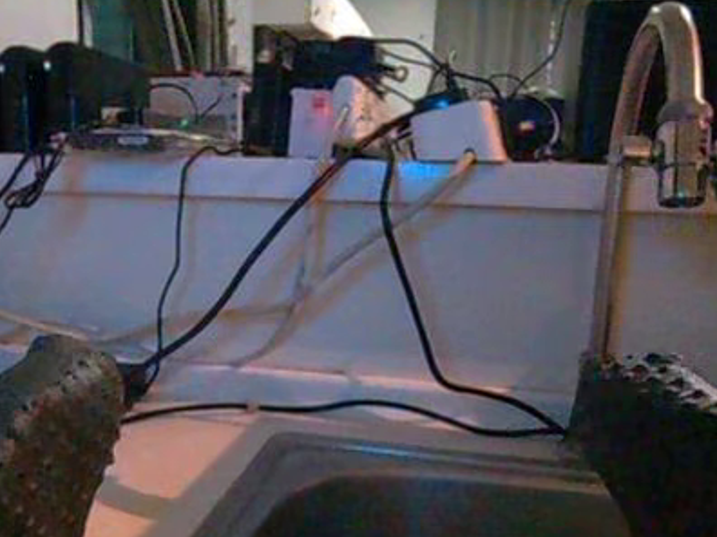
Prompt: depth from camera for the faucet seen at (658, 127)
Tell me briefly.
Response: The faucet seen at (658, 127) lies at roughly 15.4 in from the camera.

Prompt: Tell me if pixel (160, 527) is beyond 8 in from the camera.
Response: yes

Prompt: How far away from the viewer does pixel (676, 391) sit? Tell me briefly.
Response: In camera coordinates, pixel (676, 391) has a depth of 3.5 in.

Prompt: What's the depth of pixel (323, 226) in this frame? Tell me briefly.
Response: Measured from the camera, pixel (323, 226) is 24.9 in away.

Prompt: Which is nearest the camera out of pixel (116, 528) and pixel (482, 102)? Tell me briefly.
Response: Out of pixel (116, 528) and pixel (482, 102), closest to the camera is pixel (116, 528).

